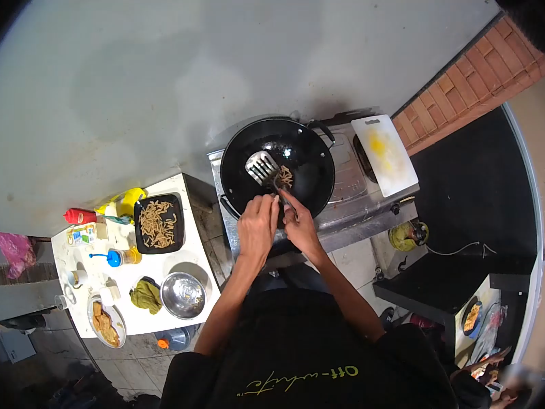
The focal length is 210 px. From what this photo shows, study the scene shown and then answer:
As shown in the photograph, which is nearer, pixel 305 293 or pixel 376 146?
pixel 305 293

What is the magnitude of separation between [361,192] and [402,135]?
582mm

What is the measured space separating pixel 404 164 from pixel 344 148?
240 mm

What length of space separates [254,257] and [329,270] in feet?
0.49

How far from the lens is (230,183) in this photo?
55.7cm

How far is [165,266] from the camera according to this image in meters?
0.73

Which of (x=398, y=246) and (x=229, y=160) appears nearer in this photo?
(x=229, y=160)

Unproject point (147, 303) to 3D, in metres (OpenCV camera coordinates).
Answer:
(-0.505, 0.396, 0.662)

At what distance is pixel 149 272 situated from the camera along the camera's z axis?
724 mm

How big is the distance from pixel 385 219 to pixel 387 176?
20.3 cm

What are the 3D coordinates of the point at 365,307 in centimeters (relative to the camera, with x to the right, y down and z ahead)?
(18.9, 21.2, 36.4)

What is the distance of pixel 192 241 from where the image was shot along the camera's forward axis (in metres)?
0.76

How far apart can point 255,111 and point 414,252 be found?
1.67 meters

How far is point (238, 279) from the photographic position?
1.283 feet

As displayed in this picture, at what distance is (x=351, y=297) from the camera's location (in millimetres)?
367

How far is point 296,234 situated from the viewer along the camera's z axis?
41.8cm

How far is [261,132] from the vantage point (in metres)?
0.57

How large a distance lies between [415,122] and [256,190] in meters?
0.88

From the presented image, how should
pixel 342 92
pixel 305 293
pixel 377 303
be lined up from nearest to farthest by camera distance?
pixel 305 293
pixel 342 92
pixel 377 303

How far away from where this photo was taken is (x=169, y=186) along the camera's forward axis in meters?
0.78

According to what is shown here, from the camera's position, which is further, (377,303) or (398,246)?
(377,303)

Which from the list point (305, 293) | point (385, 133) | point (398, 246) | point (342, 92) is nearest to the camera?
point (305, 293)

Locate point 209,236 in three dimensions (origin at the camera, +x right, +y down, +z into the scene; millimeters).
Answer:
(-468, 236, 1497)
